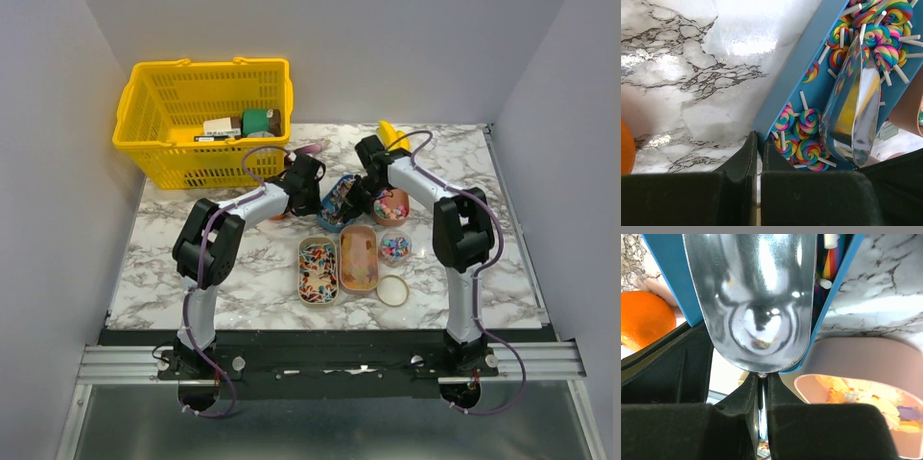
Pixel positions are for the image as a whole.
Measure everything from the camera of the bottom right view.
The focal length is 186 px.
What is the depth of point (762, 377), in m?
0.121
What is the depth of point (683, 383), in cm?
15.3
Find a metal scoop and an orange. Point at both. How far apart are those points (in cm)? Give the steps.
Metal scoop: at (752, 295), depth: about 9.0 cm
Orange: at (645, 318), depth: about 20.4 cm
Offset across the image: about 13.3 cm
Depth offset = 20.4 - 9.0 = 11.4 cm
Straight-line distance = sqrt(offset across the image^2 + depth offset^2) = sqrt(13.3^2 + 11.4^2) = 17.5 cm
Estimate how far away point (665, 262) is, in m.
0.109
